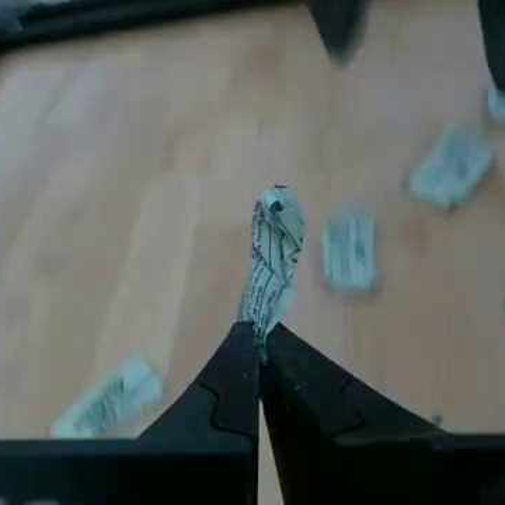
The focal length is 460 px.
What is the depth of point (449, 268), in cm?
24.6
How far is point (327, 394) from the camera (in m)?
0.069
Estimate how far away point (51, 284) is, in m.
0.310
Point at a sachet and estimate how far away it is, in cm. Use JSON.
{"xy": [265, 316], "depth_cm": 10.9}
